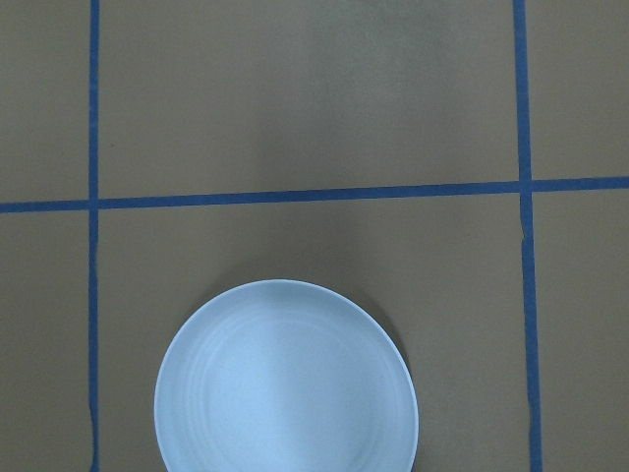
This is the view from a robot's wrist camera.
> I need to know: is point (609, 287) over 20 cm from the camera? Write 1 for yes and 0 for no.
1
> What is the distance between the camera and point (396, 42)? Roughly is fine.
41 cm
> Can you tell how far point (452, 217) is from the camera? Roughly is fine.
40 cm
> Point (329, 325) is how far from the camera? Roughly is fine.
40 cm
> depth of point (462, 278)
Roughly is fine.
40 cm
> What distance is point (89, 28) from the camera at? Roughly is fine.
46 cm
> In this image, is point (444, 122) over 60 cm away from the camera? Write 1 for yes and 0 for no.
0
